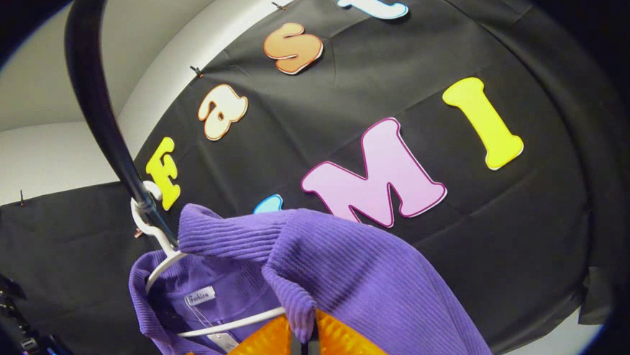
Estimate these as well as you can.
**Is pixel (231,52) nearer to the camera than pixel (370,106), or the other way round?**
Pixel (370,106).

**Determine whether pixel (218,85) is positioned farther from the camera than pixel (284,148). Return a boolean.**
True

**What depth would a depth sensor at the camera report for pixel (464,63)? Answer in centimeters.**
About 49.5 cm.

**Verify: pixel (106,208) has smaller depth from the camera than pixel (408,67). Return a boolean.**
False

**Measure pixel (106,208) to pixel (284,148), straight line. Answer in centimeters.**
About 107.7 cm.

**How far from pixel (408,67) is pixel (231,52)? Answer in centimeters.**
About 69.6 cm.

